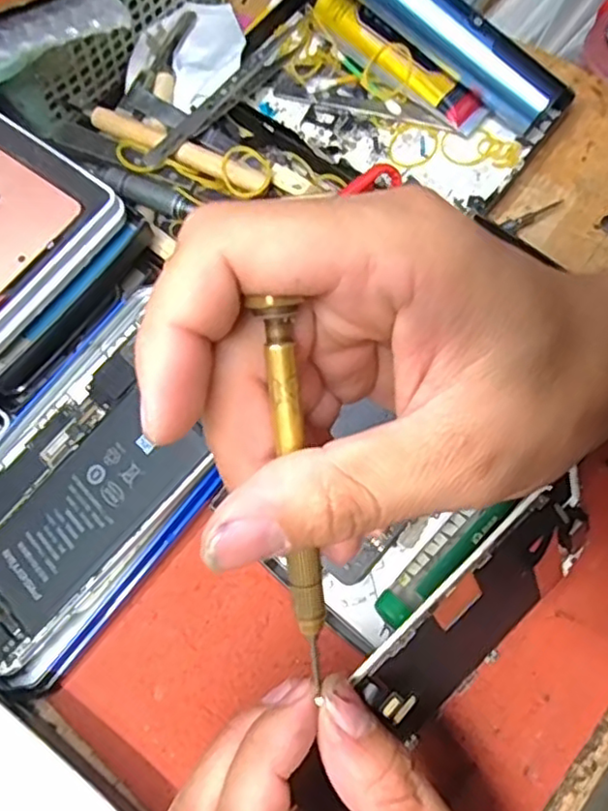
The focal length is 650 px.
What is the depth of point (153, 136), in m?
0.331
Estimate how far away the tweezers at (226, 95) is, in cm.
35.3
